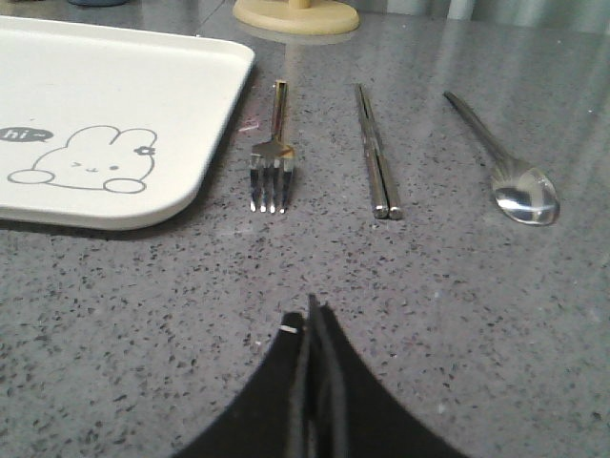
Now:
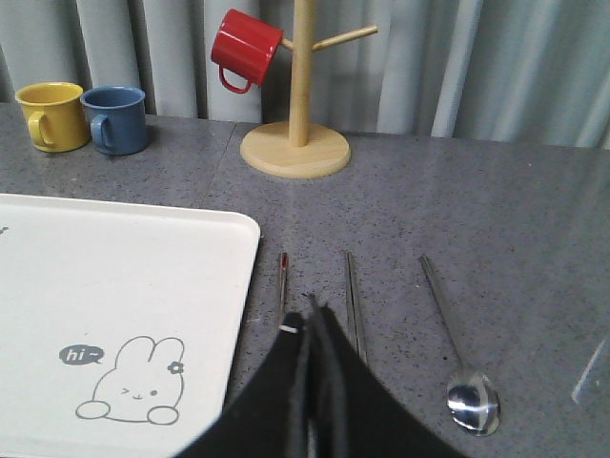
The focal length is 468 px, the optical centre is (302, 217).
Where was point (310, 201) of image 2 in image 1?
[313, 49]
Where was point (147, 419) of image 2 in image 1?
[102, 187]
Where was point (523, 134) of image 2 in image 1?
[549, 20]
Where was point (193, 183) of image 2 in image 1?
[176, 28]
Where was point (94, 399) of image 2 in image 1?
[35, 168]
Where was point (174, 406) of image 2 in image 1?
[140, 180]
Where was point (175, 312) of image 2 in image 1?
[148, 112]
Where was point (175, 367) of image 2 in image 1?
[145, 151]
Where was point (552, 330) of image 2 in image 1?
[608, 151]
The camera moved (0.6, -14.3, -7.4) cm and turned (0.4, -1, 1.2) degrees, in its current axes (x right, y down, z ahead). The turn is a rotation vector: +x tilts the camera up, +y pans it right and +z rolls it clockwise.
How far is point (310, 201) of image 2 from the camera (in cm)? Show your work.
In image 1: (313, 49)
Lens distortion: small
With the camera's turn undone = (313, 49) rotated by (-0.4, 1, -1.2) degrees = (318, 52)
Parallax in y = 52 - 201 = -149 px
Pixels from centre = 52 - 217 = -165 px
Depth = (focal length · move down - pixels from centre · move ahead) / parallax = (468 · (-14.3) - (-165) · (-7.4)) / (-149) = (-6692.4 - 1221) / (-149) = -7913.4 / (-149) = 53.1 cm
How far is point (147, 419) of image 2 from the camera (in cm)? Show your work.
In image 1: (102, 187)
Lens distortion: small
With the camera's turn undone = (102, 187) rotated by (-0.4, 1, -1.2) degrees = (111, 195)
Parallax in y = 195 - 419 = -224 px
Pixels from centre = 195 - 217 = -22 px
Depth = (focal length · move down - pixels from centre · move ahead) / parallax = (468 · (-14.3) - (-22) · (-7.4)) / (-224) = (-6692.4 - 162.8) / (-224) = -6855.2 / (-224) = 30.6 cm
